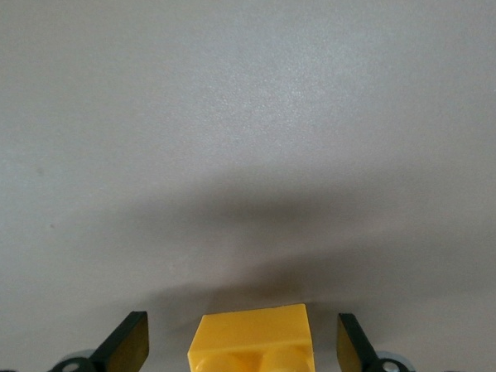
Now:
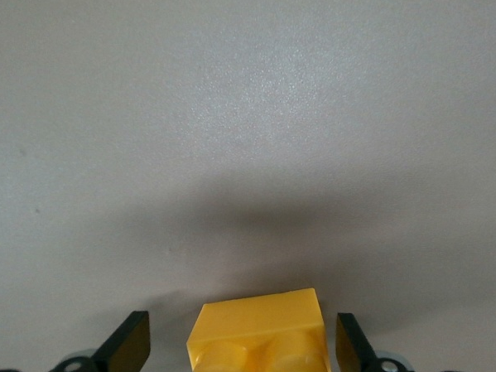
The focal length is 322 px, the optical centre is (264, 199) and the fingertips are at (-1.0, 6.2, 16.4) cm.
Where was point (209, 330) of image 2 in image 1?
[208, 342]
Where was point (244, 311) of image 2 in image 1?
[241, 324]
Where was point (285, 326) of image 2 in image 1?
[276, 341]
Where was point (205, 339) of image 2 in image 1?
[205, 350]
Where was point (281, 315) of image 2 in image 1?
[273, 329]
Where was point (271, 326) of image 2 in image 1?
[264, 339]
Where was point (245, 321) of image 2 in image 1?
[241, 334]
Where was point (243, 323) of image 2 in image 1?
[239, 336]
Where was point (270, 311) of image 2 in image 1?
[264, 325]
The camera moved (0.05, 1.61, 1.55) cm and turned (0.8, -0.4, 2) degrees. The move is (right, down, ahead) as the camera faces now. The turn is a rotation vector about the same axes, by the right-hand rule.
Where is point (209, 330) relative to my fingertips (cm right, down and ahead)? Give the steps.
In image 1: (208, 342)
Lens distortion: small
With the camera's turn undone = (208, 342) rotated by (-0.8, 0.4, -2) degrees = (215, 349)
Shift in y = 349 - 330 = 19 px
Pixels from centre = 349 - 199 = 150 px
Depth = (focal length * move down - pixels from centre * move ahead) / shift = (322 * 1.61 - 150 * 1.55) / 19 = (518.42 - 232.5) / 19 = 285.92 / 19 = 15.0 cm
Right of the camera = (x - centre x) * depth / focal length = (209 - 264) * 15.0 / 322 = -2.6 cm
Down from the camera = (y - centre y) * depth / focal length = (330 - 199) * 15.0 / 322 = 6.1 cm
From the fingertips = (right, down, depth) - fingertips = (-2.6, 6.1, 15.0) - (-1.0, 6.2, 16.4) = (-1.6, -0.1, -1.4) cm
Would the fingertips close on that exact spot? yes
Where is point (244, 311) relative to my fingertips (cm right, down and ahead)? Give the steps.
In image 1: (241, 324)
Lens distortion: small
With the camera's turn undone = (241, 324) rotated by (-0.8, 0.4, -2) degrees = (248, 330)
Shift in y = 330 - 311 = 19 px
Pixels from centre = 330 - 199 = 131 px
Depth = (focal length * move down - pixels from centre * move ahead) / shift = (322 * 1.61 - 131 * 1.55) / 19 = (518.42 - 203.05) / 19 = 315.37 / 19 = 16.6 cm
Right of the camera = (x - centre x) * depth / focal length = (244 - 264) * 16.6 / 322 = -1.0 cm
Down from the camera = (y - centre y) * depth / focal length = (311 - 199) * 16.6 / 322 = 5.8 cm
From the fingertips = (right, down, depth) - fingertips = (-1.0, 5.8, 16.6) - (-1.0, 6.2, 16.4) = (0.0, -0.4, 0.2) cm
Would the fingertips close on that exact spot? yes
